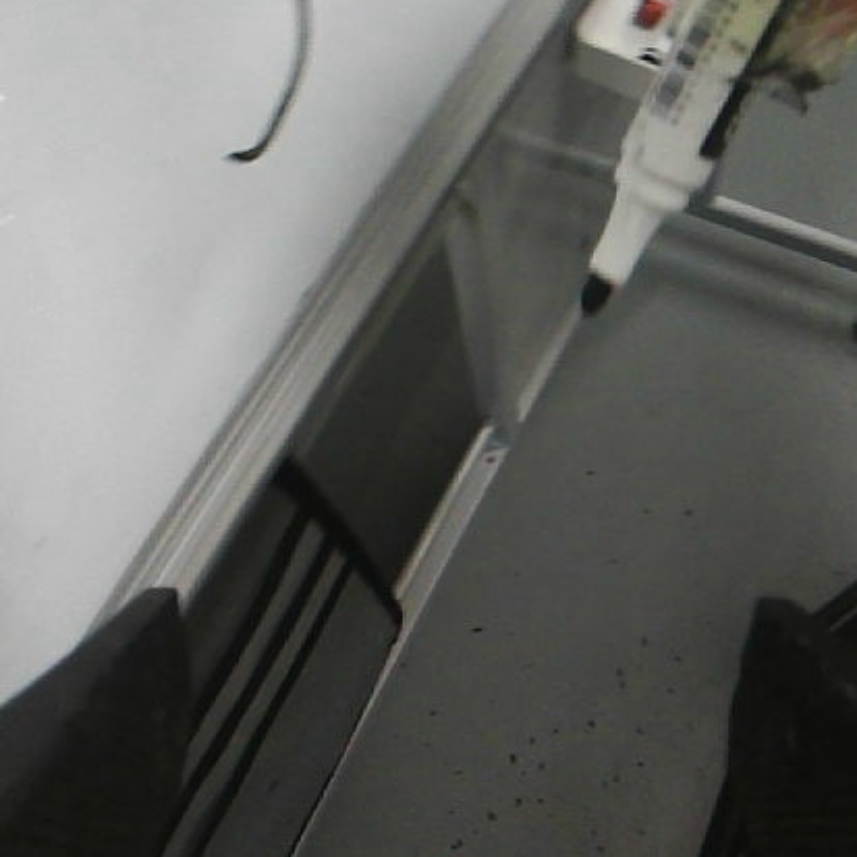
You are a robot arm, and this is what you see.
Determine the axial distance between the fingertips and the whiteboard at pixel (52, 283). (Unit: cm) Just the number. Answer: 14.0
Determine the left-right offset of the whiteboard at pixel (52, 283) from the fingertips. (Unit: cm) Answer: left: 9.6
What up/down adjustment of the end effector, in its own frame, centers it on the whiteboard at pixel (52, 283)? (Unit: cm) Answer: up: 0.7
